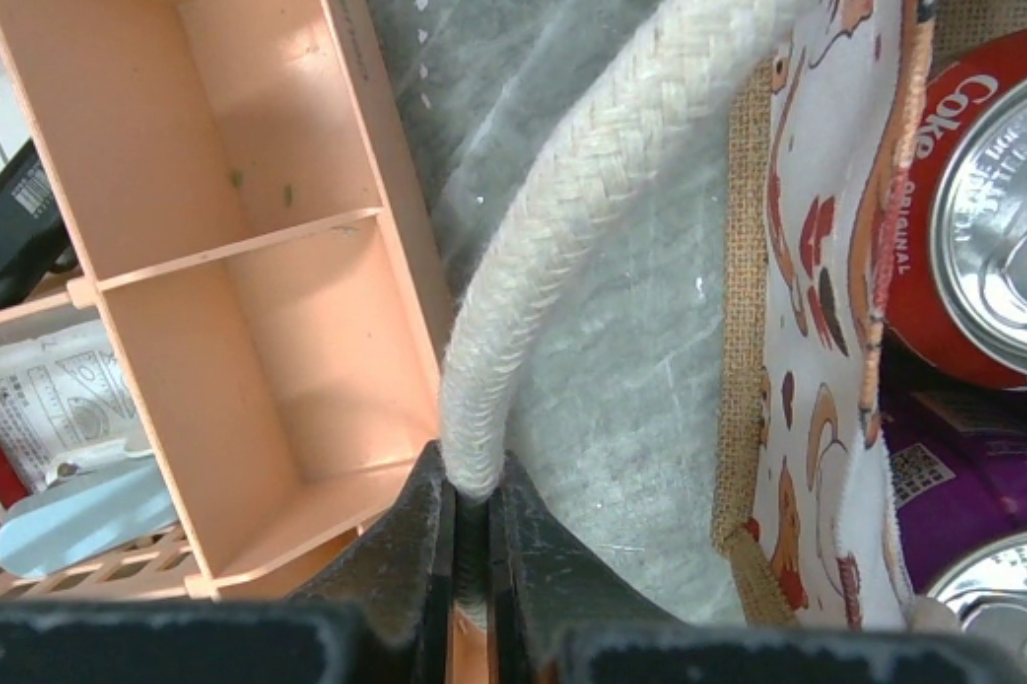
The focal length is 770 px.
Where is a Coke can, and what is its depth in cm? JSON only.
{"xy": [1006, 231], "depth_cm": 12.6}
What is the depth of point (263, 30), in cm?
24.5
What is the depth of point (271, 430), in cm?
24.5
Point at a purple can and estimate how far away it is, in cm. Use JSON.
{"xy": [980, 478], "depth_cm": 15.0}
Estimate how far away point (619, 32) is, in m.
0.23
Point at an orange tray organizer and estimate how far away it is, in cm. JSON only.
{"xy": [186, 46], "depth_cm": 24.7}
